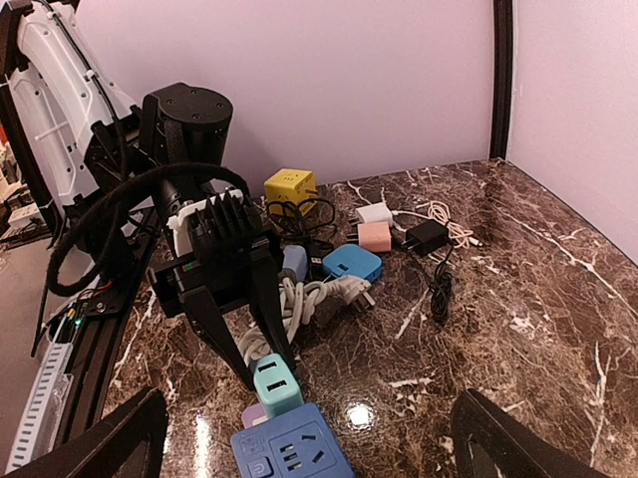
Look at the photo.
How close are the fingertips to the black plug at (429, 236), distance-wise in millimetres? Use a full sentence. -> The gap from the gripper tips to the black plug at (429, 236) is around 365 millimetres.
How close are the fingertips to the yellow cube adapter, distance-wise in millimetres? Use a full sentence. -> The gap from the gripper tips to the yellow cube adapter is around 445 millimetres.
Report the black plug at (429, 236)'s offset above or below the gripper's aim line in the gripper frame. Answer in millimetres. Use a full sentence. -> The TCP, moving up or down in the gripper's own frame to center on the black plug at (429, 236), needs to go 90 millimetres down.
